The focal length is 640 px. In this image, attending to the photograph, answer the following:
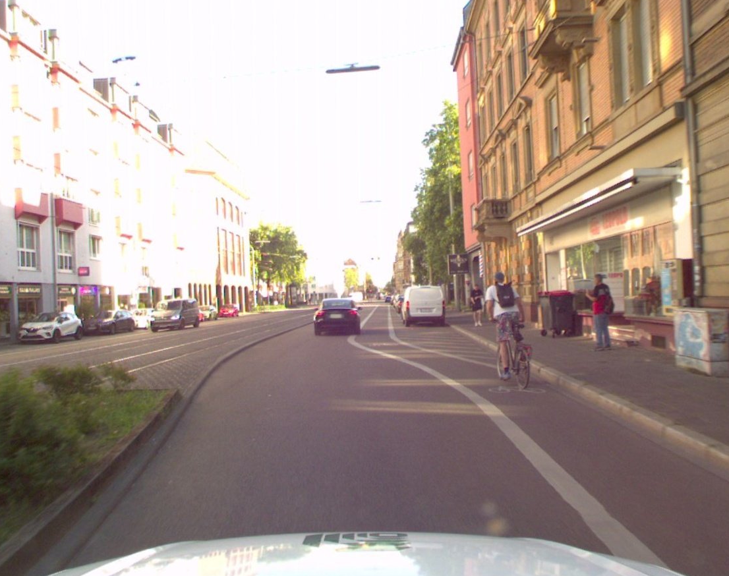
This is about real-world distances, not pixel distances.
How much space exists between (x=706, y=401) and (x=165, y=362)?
1203 cm

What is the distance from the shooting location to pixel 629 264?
1737cm

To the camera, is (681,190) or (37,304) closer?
(681,190)

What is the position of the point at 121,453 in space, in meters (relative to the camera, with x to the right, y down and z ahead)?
(-2.16, 1.45, 5.61)

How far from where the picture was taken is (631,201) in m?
14.2

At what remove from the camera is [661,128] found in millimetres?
12284

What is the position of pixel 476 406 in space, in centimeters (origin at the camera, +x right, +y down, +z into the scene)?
(155, 163, 895)

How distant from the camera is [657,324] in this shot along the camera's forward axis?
532 inches

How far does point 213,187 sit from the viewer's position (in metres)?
72.2

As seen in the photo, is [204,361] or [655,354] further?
[204,361]

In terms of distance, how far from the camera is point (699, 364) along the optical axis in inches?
410

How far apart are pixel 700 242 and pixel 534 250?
1314 cm

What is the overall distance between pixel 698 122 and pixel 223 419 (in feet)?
30.4

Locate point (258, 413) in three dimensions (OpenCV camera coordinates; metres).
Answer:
(-1.45, 1.68, 8.59)

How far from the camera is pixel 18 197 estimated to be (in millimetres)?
33003

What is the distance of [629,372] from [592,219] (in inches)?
275

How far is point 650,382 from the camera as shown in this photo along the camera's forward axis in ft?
32.2

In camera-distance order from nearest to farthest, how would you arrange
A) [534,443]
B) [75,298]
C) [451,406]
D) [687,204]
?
[534,443] → [451,406] → [687,204] → [75,298]

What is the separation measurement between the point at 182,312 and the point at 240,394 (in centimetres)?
2978

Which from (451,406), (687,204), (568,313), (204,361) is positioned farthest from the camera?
(568,313)

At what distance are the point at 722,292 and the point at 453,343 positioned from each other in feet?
34.6

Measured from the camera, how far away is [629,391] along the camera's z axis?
9156 mm

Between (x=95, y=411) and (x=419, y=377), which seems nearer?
(x=95, y=411)
